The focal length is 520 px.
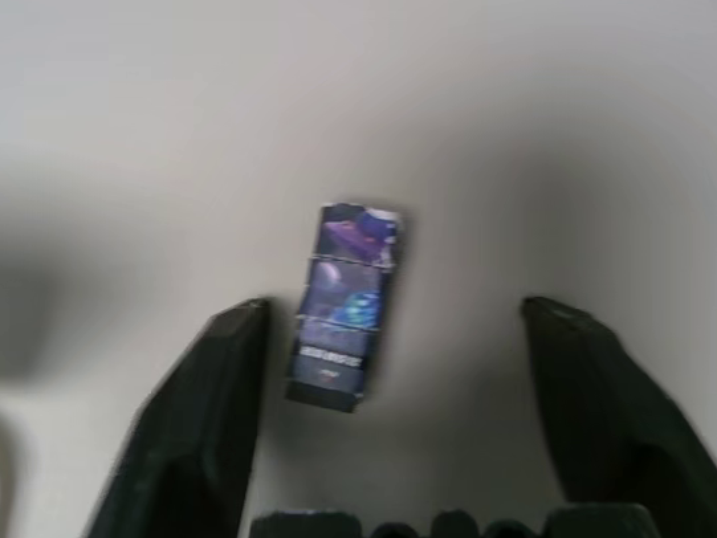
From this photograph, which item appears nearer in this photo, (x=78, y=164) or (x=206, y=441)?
(x=206, y=441)

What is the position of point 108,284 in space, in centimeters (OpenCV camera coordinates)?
(-5.8, 0.4, 12.0)

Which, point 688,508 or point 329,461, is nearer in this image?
point 688,508

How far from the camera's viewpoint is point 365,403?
0.389ft

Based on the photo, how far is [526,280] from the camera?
0.401 ft

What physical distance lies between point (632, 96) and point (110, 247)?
12.9cm

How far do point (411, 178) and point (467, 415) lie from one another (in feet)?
0.186

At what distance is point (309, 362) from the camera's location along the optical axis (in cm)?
10.7

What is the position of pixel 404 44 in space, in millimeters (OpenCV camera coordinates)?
(11, -54, 127)

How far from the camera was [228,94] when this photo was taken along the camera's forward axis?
0.125m

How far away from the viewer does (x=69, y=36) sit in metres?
0.128

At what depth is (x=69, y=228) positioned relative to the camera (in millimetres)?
122

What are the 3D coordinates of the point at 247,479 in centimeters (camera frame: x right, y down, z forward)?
(-2.0, 3.9, 9.4)

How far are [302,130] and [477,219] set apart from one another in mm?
46

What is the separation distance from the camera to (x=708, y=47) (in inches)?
5.02

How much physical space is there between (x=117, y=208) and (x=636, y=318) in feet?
0.408

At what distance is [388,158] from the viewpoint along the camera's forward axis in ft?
0.408

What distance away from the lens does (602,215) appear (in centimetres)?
12.3

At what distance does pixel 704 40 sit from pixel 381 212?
9.2 centimetres

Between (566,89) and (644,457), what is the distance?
0.088 m

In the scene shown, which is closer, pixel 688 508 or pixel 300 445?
pixel 688 508
